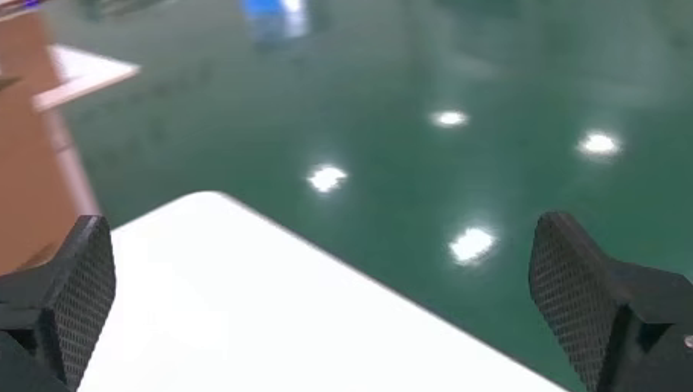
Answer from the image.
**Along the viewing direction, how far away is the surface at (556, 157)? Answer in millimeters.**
~2615 millimeters

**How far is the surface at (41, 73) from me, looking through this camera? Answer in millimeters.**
~1969 millimeters

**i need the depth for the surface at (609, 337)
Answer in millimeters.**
~119 millimeters

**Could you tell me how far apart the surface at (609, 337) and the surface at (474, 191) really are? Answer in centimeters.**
~242.7 centimeters

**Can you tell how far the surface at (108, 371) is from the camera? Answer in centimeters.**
~69.2 centimeters

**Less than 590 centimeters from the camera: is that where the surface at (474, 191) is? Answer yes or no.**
Yes

